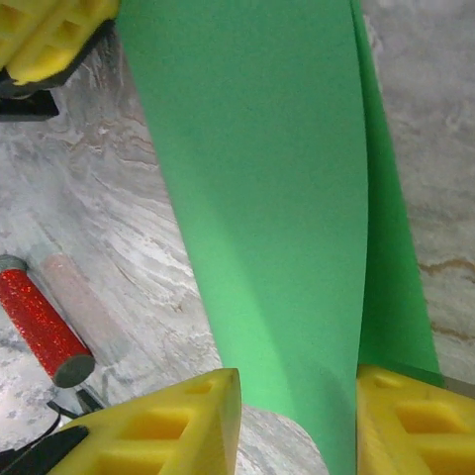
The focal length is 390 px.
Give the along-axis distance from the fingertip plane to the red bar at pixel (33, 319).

The red bar at pixel (33, 319) is 26.3 centimeters ahead.

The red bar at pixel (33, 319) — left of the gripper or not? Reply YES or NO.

YES

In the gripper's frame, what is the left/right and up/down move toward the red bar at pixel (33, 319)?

To center the red bar at pixel (33, 319) on the tool axis, the gripper moves 27.2 centimeters left and 18.0 centimeters down.

